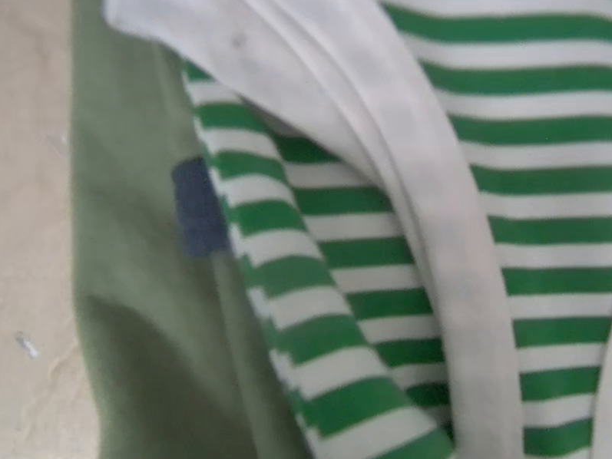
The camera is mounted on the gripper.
The z-distance from the camera to the spot at pixel [290, 41] is 102 millimeters.
The z-distance from the camera to the spot at pixel [481, 57] is 104 millimeters.
The z-distance from the camera to the spot at pixel [467, 309] is 101 millimeters.
The z-distance from the camera to the spot at pixel [41, 280] is 145 millimeters.
The z-distance from the camera to the spot at pixel [600, 312] is 102 millimeters.
The z-distance from the camera to the spot at pixel [588, 123] is 101 millimeters.
The estimated distance from the spot at pixel [27, 156] to the spot at pixel [481, 57] is 110 millimeters.
